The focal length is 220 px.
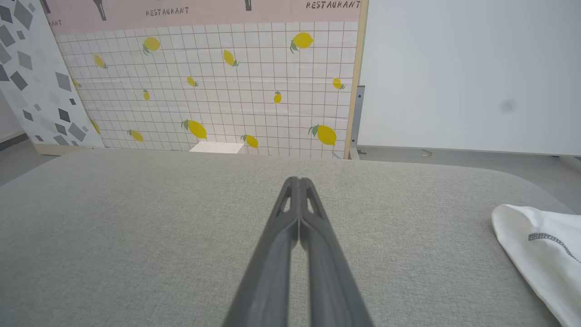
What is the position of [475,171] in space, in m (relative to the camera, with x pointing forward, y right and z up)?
(0.432, 0.361, -0.016)

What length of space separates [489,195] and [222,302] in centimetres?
41.6

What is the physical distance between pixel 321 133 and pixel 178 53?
65.6cm

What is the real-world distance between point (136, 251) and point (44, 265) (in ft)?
0.359

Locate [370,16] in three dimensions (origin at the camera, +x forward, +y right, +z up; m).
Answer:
(0.845, 0.305, 0.563)

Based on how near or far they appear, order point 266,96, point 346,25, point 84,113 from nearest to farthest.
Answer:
point 346,25 → point 266,96 → point 84,113

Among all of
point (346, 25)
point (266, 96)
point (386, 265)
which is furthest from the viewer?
point (266, 96)

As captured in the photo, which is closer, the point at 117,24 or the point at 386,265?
the point at 386,265

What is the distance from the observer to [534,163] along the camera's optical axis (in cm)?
102.4

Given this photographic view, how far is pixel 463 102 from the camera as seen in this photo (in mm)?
951

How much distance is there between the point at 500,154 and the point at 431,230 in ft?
3.736

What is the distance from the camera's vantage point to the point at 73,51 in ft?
3.047

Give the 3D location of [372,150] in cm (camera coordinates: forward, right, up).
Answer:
(115.2, 42.1, 6.6)

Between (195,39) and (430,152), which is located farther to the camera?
(430,152)

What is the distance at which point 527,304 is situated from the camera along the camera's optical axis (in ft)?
0.657

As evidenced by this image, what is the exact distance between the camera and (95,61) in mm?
938

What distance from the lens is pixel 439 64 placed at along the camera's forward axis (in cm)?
89.2

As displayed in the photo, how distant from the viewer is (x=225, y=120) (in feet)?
3.252

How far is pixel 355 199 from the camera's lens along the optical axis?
34.1cm

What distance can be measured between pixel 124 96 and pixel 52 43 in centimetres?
37.0

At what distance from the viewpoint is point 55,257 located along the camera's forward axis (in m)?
0.259

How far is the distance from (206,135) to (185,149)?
0.157 meters

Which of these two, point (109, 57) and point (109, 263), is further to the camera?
point (109, 57)
